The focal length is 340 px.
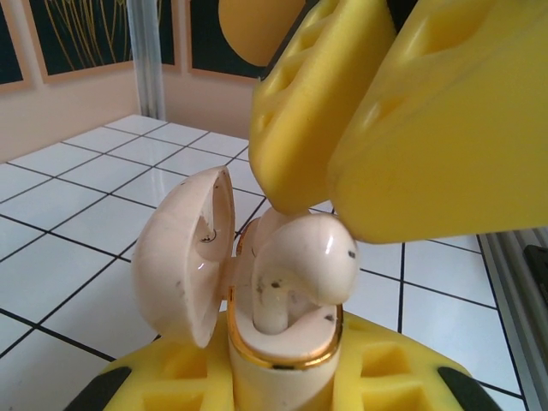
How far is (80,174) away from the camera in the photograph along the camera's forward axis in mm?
513

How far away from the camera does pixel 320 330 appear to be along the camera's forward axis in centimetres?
6.1

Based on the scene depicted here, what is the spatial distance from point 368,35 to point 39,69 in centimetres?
63.6

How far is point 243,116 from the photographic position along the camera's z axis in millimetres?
740

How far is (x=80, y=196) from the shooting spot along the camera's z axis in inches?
18.24

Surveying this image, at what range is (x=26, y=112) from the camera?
0.536m

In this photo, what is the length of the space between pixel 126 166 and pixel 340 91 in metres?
0.538

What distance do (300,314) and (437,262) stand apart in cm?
40.3

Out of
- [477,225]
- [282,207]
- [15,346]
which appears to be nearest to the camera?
[477,225]

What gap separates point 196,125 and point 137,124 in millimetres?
136

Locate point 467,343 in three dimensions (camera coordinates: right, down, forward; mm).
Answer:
(183, 128, 315)

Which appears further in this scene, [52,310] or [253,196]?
[253,196]

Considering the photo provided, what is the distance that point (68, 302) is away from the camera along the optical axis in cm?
31.3

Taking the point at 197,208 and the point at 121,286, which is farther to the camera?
the point at 121,286

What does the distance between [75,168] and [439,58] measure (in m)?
0.586

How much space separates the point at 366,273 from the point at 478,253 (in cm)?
16.7

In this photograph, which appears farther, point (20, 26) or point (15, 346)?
point (20, 26)

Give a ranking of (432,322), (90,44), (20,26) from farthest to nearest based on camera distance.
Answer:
(90,44)
(20,26)
(432,322)

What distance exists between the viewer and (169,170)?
0.549 metres

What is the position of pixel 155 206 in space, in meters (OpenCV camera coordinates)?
(-0.159, -0.001, 0.459)

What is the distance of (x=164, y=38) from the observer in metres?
0.723

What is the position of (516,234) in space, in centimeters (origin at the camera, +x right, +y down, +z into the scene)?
(35.2, 3.9, 48.3)

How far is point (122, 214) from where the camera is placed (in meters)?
0.436
